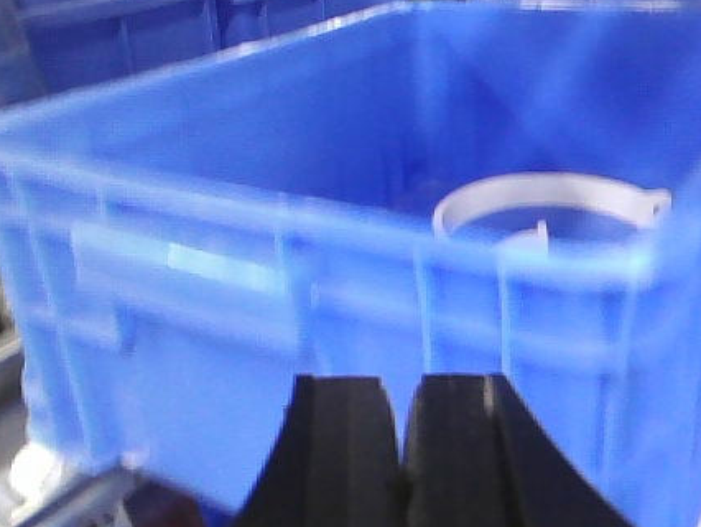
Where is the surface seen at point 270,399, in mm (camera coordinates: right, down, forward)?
(-30, 51, 311)

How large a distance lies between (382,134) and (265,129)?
0.14 m

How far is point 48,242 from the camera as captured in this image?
0.35 metres

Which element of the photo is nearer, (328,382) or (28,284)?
(328,382)

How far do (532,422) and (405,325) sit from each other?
5.86 inches

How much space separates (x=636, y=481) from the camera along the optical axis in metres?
0.26

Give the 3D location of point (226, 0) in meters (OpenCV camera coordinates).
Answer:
(-0.120, -0.252, 0.778)

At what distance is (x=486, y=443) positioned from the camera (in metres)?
0.10

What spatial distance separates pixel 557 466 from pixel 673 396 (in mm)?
187

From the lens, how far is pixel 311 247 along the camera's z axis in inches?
10.29

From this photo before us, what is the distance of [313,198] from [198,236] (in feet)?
0.99

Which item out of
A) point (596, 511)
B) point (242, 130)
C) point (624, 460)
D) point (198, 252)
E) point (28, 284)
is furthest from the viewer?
point (242, 130)

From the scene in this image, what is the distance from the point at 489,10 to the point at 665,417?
437 millimetres

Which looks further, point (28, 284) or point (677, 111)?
point (677, 111)

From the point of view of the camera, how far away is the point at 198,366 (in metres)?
0.33

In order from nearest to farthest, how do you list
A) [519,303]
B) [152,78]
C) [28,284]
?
1. [519,303]
2. [28,284]
3. [152,78]

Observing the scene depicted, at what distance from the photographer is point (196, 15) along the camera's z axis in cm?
75.2

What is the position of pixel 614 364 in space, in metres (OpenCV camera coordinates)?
(0.071, 0.027, 0.218)

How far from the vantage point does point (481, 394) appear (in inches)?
4.37

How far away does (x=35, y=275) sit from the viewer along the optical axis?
1.192 ft

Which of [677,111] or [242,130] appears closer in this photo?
[242,130]

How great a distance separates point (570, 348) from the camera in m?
0.22
